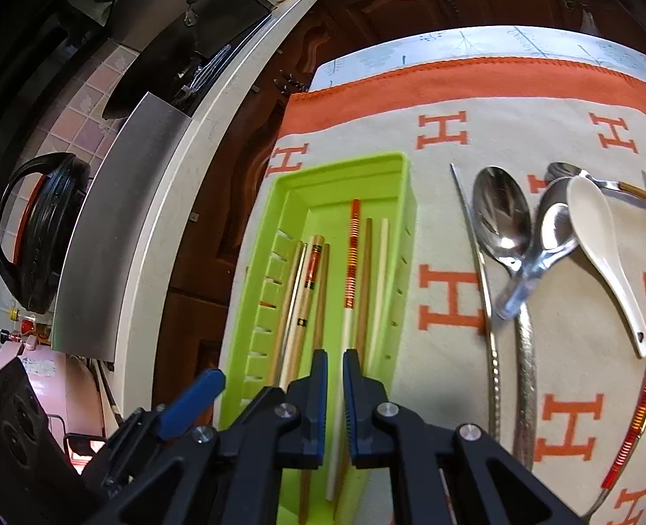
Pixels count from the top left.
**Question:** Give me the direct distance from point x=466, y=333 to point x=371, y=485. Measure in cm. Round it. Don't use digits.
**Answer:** Thirteen centimetres.

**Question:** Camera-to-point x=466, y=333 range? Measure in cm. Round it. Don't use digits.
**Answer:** Fifteen centimetres.

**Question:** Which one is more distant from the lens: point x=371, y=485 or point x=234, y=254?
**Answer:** Point x=234, y=254.

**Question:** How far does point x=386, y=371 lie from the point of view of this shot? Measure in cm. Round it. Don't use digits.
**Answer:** Fifteen centimetres.

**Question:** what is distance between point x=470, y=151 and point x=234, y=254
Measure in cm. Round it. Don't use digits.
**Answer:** Thirty-one centimetres.

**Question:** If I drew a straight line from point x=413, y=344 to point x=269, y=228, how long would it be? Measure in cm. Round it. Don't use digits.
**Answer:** Fourteen centimetres.

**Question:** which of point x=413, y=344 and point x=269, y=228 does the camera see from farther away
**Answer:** Point x=269, y=228.

